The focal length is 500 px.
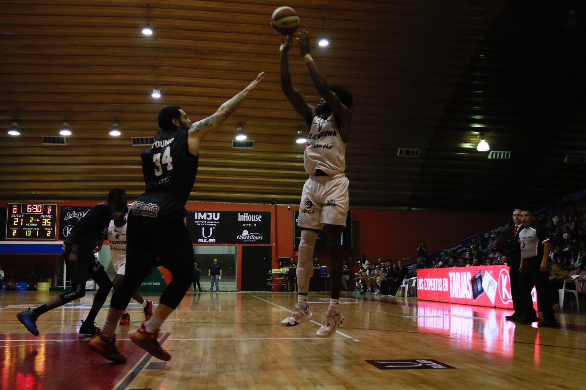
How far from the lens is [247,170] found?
73.2ft

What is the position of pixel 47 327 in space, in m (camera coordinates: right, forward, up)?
(-3.08, 6.21, -1.66)

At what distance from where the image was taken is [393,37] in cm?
1600

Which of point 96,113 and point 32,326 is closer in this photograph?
point 32,326

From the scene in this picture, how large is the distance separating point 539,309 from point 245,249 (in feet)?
52.0

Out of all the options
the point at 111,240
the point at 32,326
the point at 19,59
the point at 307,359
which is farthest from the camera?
the point at 19,59

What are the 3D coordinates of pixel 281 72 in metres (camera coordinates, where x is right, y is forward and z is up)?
(-0.11, 4.48, 1.11)

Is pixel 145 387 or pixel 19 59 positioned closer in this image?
pixel 145 387

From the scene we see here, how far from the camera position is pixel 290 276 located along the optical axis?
72.3 ft

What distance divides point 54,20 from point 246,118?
732cm

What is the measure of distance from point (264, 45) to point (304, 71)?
1.85 metres

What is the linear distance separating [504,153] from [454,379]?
1963 cm

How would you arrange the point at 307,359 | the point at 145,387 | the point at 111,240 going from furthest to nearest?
the point at 111,240 > the point at 307,359 > the point at 145,387

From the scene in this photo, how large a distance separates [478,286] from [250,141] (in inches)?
440

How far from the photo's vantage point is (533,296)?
9.80 meters

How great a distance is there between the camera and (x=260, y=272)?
23578 millimetres

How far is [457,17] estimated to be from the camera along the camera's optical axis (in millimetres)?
15250

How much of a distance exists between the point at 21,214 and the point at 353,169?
14.8 meters

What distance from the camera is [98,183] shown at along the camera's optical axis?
2253 centimetres

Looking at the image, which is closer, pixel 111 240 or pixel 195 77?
pixel 111 240

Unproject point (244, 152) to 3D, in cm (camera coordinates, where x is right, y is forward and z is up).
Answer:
(-210, 2130, 182)

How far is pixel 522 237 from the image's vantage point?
762 centimetres

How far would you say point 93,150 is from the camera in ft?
67.9
